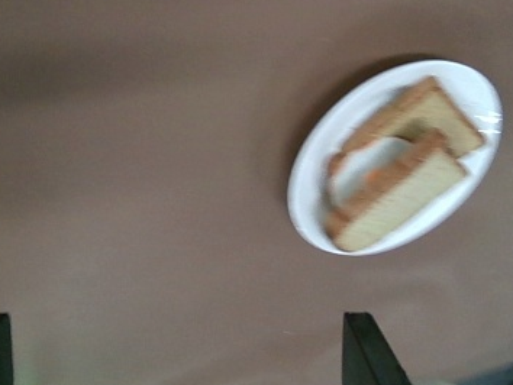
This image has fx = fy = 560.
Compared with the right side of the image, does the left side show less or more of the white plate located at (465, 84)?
less
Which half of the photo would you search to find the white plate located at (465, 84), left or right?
right
